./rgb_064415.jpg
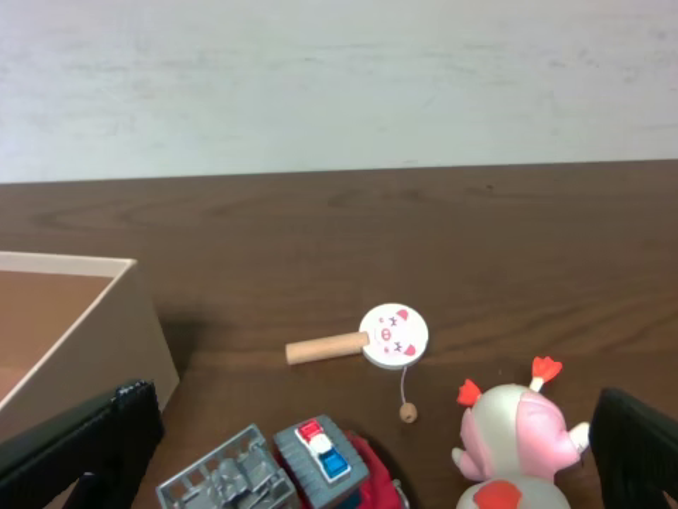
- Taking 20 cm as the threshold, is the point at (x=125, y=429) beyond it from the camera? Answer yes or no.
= No
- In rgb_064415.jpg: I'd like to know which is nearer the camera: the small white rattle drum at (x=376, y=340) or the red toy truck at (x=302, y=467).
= red toy truck
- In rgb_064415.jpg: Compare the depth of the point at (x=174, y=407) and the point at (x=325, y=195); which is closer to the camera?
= point at (x=174, y=407)
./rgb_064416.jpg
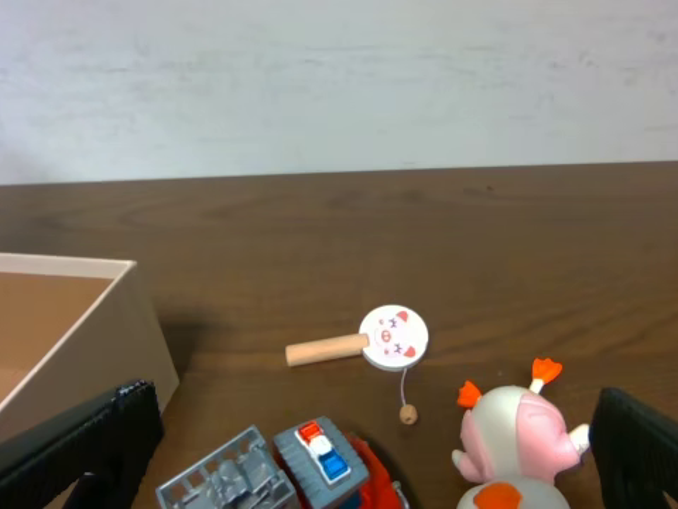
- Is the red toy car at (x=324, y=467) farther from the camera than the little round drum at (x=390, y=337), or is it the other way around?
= little round drum
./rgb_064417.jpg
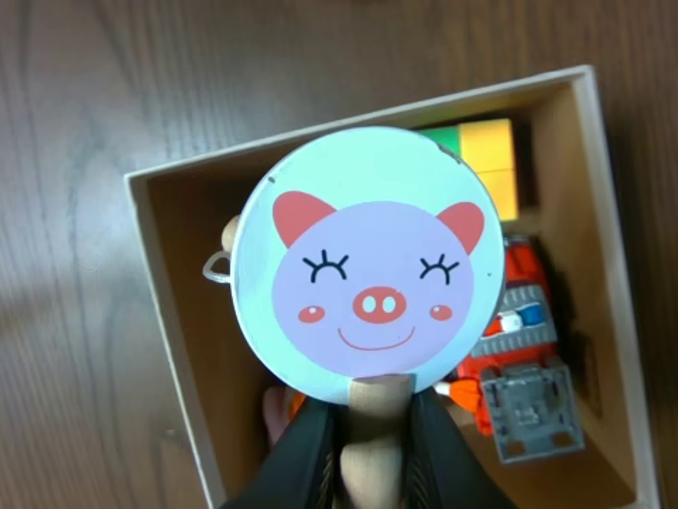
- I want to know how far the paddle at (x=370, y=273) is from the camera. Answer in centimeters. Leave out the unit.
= 8
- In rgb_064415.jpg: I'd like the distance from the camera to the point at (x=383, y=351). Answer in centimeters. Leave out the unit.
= 32
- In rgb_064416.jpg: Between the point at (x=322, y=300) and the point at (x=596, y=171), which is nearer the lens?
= point at (x=322, y=300)
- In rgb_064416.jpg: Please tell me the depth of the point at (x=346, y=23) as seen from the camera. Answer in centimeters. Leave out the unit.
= 52
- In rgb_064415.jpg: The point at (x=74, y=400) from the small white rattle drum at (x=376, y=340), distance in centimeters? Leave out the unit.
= 18
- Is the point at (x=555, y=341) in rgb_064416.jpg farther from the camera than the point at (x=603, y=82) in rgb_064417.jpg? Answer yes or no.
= Yes
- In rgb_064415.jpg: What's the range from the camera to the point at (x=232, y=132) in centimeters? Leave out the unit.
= 59
